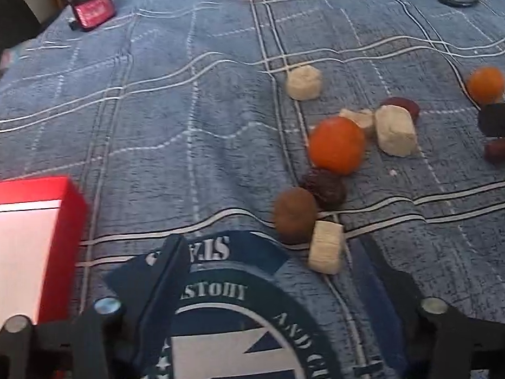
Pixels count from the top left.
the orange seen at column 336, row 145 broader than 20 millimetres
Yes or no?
yes
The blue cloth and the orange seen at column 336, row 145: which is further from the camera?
the blue cloth
